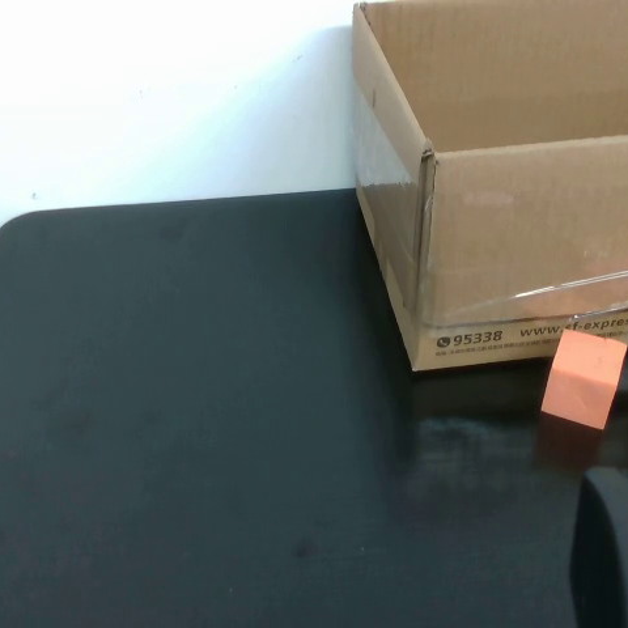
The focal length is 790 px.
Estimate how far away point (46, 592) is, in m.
0.365
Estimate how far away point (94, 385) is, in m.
0.467
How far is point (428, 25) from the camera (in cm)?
54.0
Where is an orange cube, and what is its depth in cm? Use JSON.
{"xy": [584, 377], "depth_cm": 42.6}
